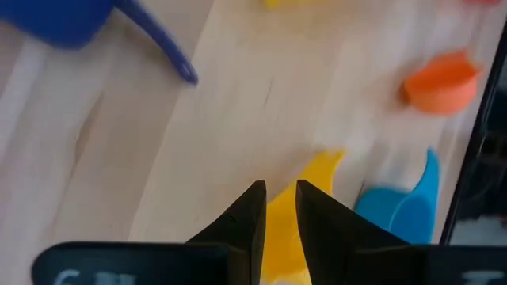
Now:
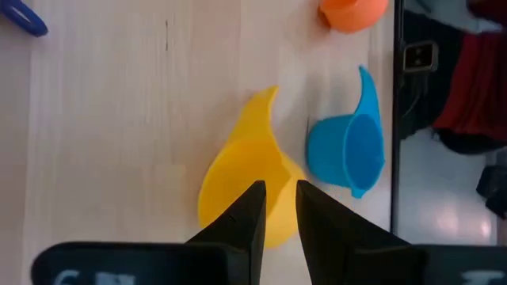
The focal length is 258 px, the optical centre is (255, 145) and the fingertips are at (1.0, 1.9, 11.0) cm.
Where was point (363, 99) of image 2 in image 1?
[423, 181]
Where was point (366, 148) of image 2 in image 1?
[414, 226]
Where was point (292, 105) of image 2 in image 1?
[353, 166]
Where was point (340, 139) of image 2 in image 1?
[390, 213]
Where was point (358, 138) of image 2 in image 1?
[409, 216]
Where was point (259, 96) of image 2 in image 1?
[327, 152]
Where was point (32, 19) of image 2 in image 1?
[191, 72]
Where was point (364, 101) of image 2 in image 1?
[424, 183]
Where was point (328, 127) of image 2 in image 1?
[381, 197]
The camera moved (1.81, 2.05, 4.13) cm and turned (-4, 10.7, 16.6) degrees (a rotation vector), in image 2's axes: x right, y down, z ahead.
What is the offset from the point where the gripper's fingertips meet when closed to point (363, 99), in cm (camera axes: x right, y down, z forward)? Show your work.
Match in image 1: (423, 181)
Lens distortion: small
Without the rotation = (423, 181) rotated by (4, -10.7, -16.6) degrees = (362, 122)
Disparity in y = 122 - 99 = 23 px
Pixels from centre = 122 - 145 = -23 px
Depth = (focal length * move down - pixels from centre * move ahead) / disparity = (258 * 2.05 - (-23) * 4.13) / 23 = (528.9 - (-94.99)) / 23 = 623.89 / 23 = 27.1 cm
Right of the camera = (x - centre x) * depth / focal length = (363 - 255) * 27.1 / 258 = 11.3 cm
Down from the camera = (y - centre y) * depth / focal length = (99 - 145) * 27.1 / 258 = -4.8 cm
From the fingertips = (right, down, depth) - fingertips = (11.3, -4.8, 27.1) - (1.0, 1.9, 11.0) = (10.3, -6.7, 16.1) cm
Would the fingertips close on that exact spot? no
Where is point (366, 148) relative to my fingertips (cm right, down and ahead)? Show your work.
Match in image 1: (414, 226)
Lens distortion: small
Without the rotation = (414, 226) rotated by (4, -10.7, -16.6) degrees = (365, 163)
Disparity in y = 163 - 148 = 15 px
Pixels from centre = 163 - 145 = 18 px
Depth = (focal length * move down - pixels from centre * move ahead) / disparity = (258 * 2.05 - 18 * 4.13) / 15 = (528.9 - 74.34) / 15 = 454.56 / 15 = 30.3 cm
Right of the camera = (x - centre x) * depth / focal length = (366 - 255) * 30.3 / 258 = 13.0 cm
Down from the camera = (y - centre y) * depth / focal length = (148 - 145) * 30.3 / 258 = 0.4 cm
From the fingertips = (right, down, depth) - fingertips = (13.0, 0.4, 30.3) - (1.0, 1.9, 11.0) = (12.0, -1.5, 19.3) cm
Would the fingertips close on that exact spot? no
